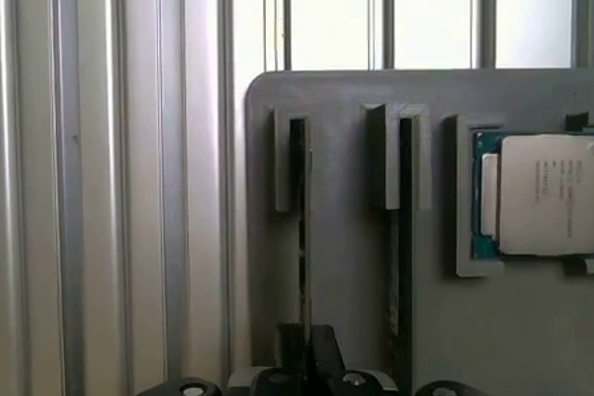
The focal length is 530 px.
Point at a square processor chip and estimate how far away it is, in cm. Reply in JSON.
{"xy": [540, 194], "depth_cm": 17.9}
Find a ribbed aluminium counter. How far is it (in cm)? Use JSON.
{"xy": [35, 202], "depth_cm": 19.8}
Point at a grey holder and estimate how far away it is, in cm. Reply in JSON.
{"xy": [368, 99], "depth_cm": 19.1}
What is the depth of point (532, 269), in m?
0.194
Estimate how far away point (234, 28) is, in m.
0.197
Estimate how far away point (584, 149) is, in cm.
17.8
